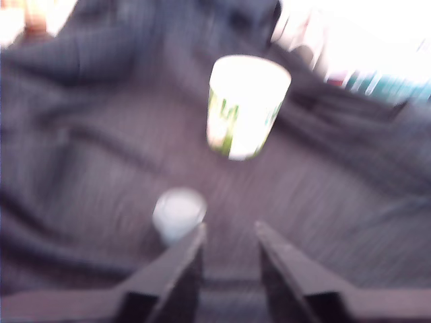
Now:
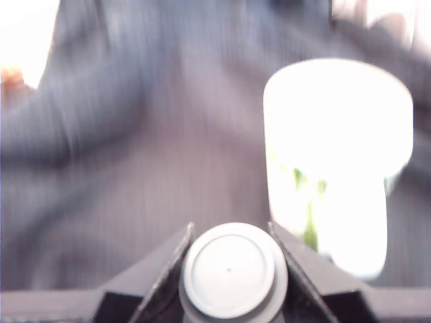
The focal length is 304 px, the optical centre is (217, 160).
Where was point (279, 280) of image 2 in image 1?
moved
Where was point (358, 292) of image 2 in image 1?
on the gripper
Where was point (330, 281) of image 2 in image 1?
on the gripper
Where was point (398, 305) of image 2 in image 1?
on the gripper
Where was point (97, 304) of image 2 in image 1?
on the gripper
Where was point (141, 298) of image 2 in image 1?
on the gripper
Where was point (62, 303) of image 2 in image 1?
on the gripper
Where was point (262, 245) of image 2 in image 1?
moved
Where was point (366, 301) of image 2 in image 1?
on the gripper
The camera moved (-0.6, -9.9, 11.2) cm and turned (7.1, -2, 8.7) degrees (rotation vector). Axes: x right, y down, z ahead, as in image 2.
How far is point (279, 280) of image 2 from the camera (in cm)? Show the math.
Match in image 1: it moved, so can't triangulate
Depth ≈ 9.3 cm
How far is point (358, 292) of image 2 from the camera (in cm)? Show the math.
Match in image 1: it moves with the camera, so can't triangulate
Depth ≈ 6.3 cm
